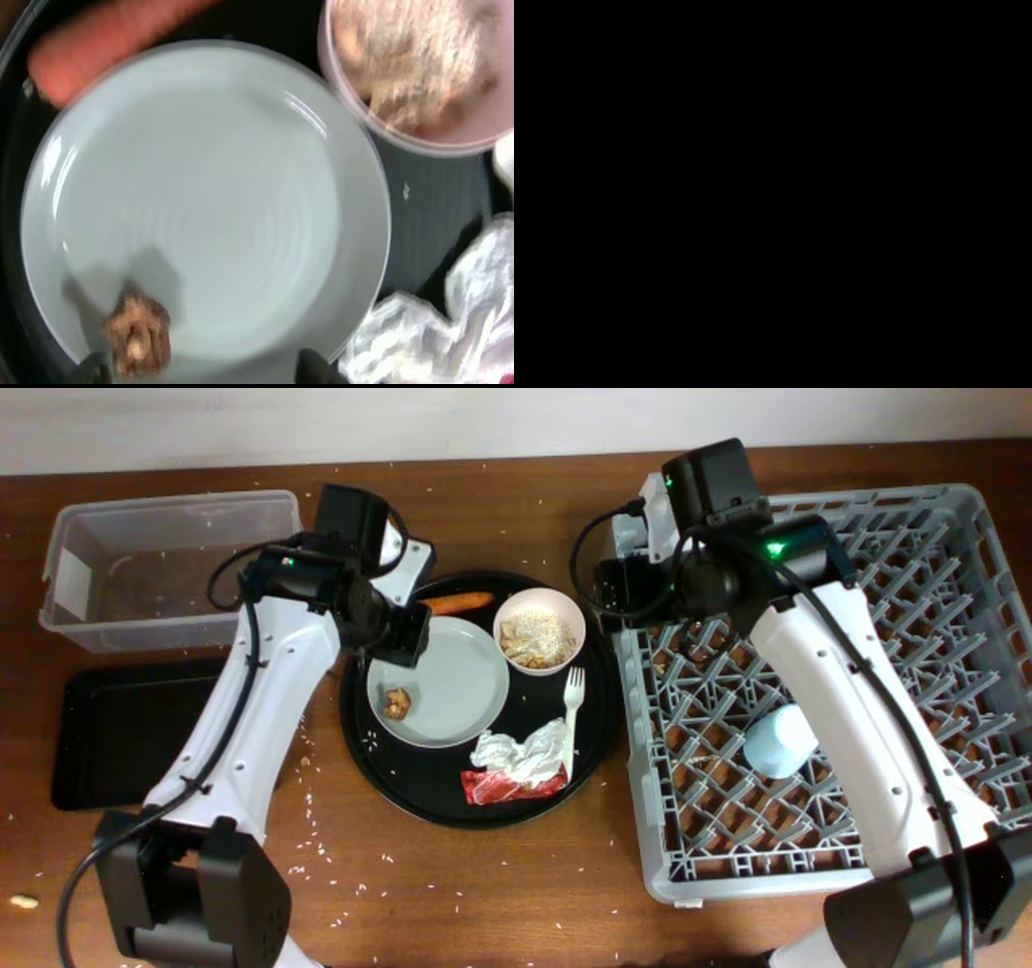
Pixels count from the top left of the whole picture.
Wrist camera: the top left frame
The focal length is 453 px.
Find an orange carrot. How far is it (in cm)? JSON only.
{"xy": [136, 27], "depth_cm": 21.1}
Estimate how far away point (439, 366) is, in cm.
25.0
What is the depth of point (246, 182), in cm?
24.5
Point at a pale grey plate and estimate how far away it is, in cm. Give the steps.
Pixel: (206, 200)
Opposite edges: (32, 163), (357, 320)
Size in pixels = √((357 - 32)² + (320 - 163)²) = 361 px
Real size ≈ 18.9 cm
Distance from the camera = focal length × real size / size in pixels = 453 × 18.9 / 361 = 23.7 cm
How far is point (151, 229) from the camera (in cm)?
24.3
